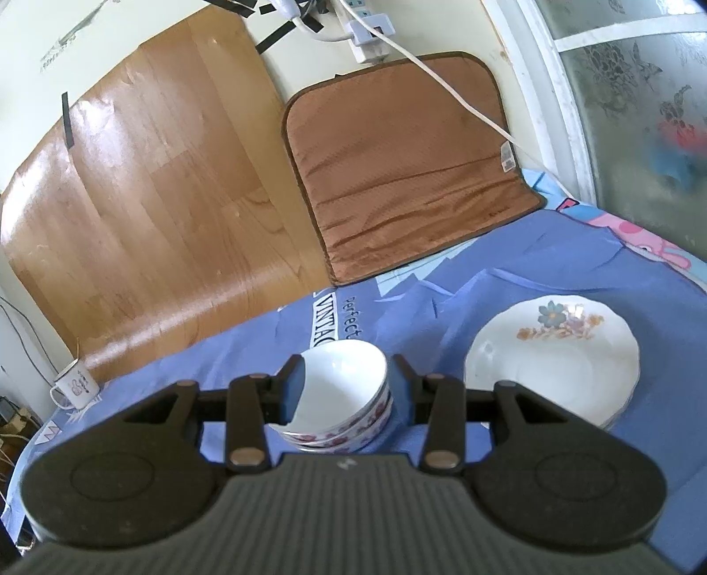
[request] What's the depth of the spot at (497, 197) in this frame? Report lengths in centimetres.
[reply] 49.3 centimetres.
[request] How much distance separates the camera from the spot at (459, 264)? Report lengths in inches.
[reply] 14.3 inches.
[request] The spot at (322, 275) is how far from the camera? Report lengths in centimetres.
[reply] 54.9 centimetres.
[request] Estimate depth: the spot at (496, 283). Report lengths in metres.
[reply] 0.277 metres.
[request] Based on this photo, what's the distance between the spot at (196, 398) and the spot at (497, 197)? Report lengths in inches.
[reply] 21.2 inches.
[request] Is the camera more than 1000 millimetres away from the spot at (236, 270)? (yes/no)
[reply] No.
